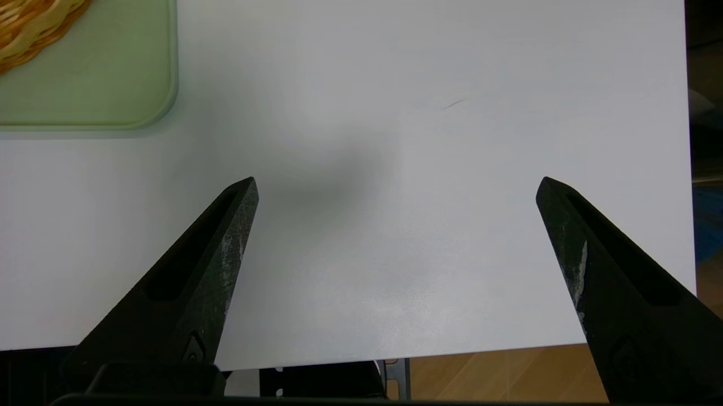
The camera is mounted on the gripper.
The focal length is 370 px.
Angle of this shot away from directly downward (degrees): 6
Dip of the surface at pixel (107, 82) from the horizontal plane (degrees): 1
